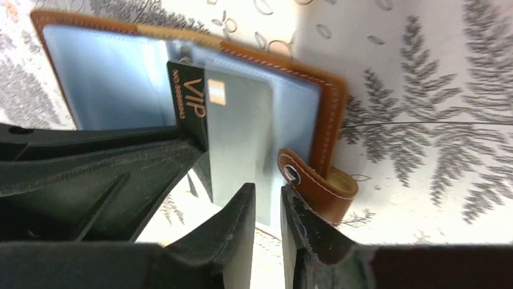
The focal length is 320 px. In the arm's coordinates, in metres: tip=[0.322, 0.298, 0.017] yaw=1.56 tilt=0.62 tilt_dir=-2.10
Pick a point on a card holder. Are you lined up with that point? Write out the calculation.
Card holder: at (325, 186)
Going straight down, the gripper lands at: (274, 183)
Offset right in the picture ≈ 0.028 m
Offset up in the picture ≈ 0.013 m
Picture right, in the arm's axes = (cos(yaw), sin(yaw)) = (cos(1.56), sin(1.56)) = (0.011, 1.000)
Picture up, in the arm's axes = (-sin(yaw), cos(yaw)) = (-1.000, 0.011)
Move = offset right × picture right + offset up × picture up = 0.028 × (0.011, 1.000) + 0.013 × (-1.000, 0.011) = (-0.013, 0.028) m
New position = tip + move = (0.322, 0.298) + (-0.013, 0.028) = (0.309, 0.326) m
Distance to move = √((-0.013)² + 0.028²) = 0.031 m
Lined up (within 0.02 m)? 0.031 ≥ 0.02, so no
